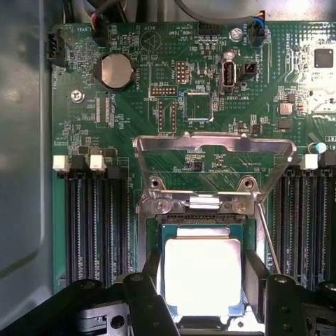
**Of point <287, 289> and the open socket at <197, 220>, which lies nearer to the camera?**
point <287, 289>

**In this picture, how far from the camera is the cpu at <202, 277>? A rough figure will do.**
0.13 m

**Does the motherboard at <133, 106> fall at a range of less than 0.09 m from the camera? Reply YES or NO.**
NO

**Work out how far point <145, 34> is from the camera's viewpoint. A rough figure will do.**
0.17 m

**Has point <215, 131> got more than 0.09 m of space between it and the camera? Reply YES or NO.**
YES

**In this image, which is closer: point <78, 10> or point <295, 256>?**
point <295, 256>

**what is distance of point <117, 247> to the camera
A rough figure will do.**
0.17 m

